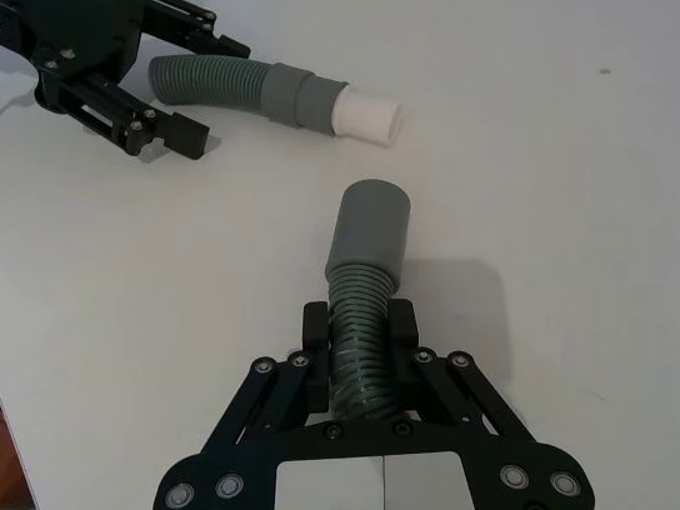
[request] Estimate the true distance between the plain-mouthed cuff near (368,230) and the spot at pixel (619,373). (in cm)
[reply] Just about 10.1 cm.
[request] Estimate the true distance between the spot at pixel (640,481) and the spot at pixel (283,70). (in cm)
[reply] Just about 21.1 cm.
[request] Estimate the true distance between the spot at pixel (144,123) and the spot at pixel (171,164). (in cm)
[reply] Just about 2.5 cm.
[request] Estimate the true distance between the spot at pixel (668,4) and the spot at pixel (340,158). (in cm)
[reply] Just about 20.2 cm.
